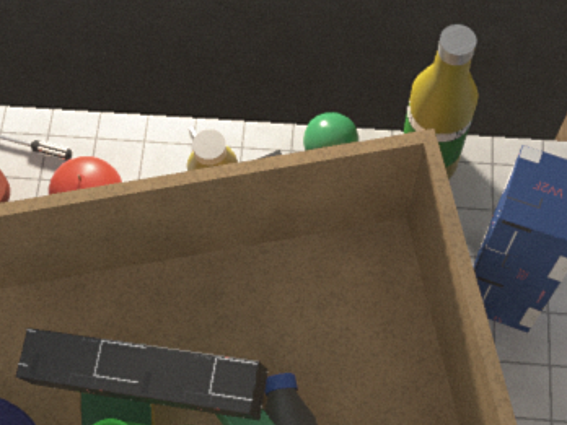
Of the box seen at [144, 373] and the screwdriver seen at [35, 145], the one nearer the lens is the box.
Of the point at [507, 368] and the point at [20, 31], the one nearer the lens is the point at [507, 368].
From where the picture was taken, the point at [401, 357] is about 105 centimeters away.
